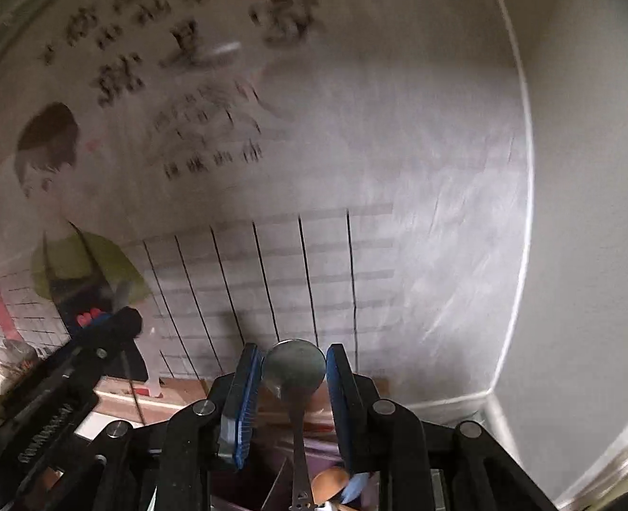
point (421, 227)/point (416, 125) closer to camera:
point (416, 125)
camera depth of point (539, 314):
22.1 cm
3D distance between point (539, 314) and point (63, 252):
55.3 cm
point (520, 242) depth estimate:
24.0 cm
